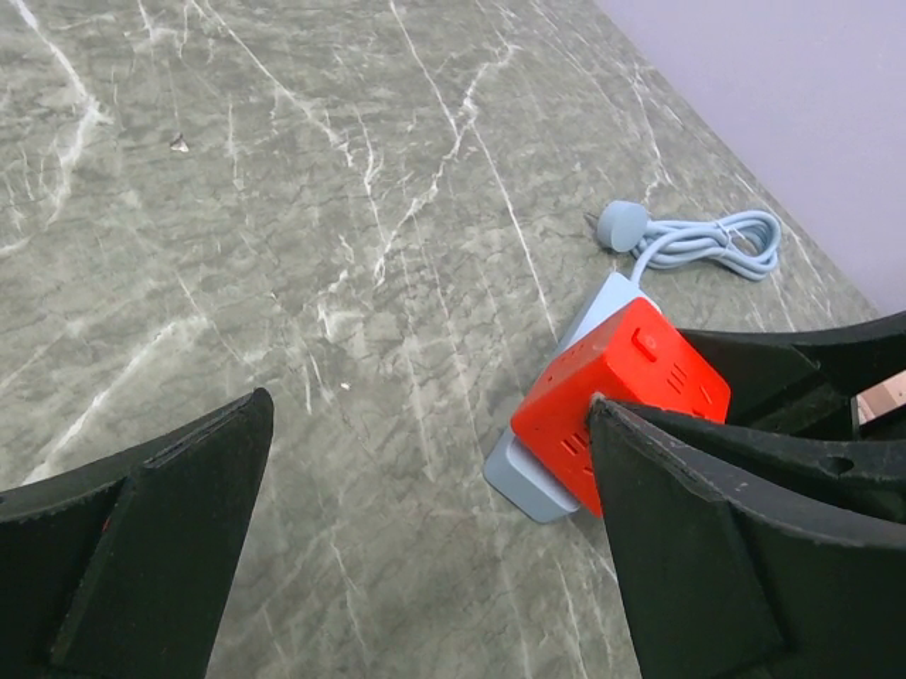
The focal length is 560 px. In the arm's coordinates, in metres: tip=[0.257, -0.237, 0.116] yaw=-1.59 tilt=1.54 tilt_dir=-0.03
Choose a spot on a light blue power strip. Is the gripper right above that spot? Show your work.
Light blue power strip: at (535, 477)
Going straight down, the gripper lands at: (327, 525)
Gap right in the picture ~ 0.083 m
Gap up in the picture ~ 0.028 m
Picture right, in the arm's axes = (cos(yaw), sin(yaw)) = (cos(-1.59), sin(-1.59)) = (-0.019, -1.000)
Picture up, in the arm's axes = (-sin(yaw), cos(yaw)) = (1.000, -0.019)
Move = gap right * picture right + gap up * picture up = 0.083 * (-0.019, -1.000) + 0.028 * (1.000, -0.019) = (0.026, -0.084) m
Target = tip + move = (0.257, -0.237) + (0.026, -0.084) = (0.283, -0.321) m
Length of the move = sqrt(0.026**2 + (-0.084)**2) = 0.088 m
Lined up (within 0.02 m)? 0.088 >= 0.02, so no
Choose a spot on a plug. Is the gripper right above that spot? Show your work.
Plug: at (622, 227)
Going straight down, the gripper lands at: (327, 525)
Gap right in the picture ~ 0.171 m
Gap up in the picture ~ 0.234 m
Picture right, in the arm's axes = (cos(yaw), sin(yaw)) = (cos(-1.59), sin(-1.59)) = (-0.019, -1.000)
Picture up, in the arm's axes = (-sin(yaw), cos(yaw)) = (1.000, -0.019)
Move = gap right * picture right + gap up * picture up = 0.171 * (-0.019, -1.000) + 0.234 * (1.000, -0.019) = (0.231, -0.175) m
Target = tip + move = (0.257, -0.237) + (0.231, -0.175) = (0.488, -0.412) m
Length of the move = sqrt(0.231**2 + (-0.175)**2) = 0.290 m
Lined up (within 0.02 m)? 0.290 >= 0.02, so no
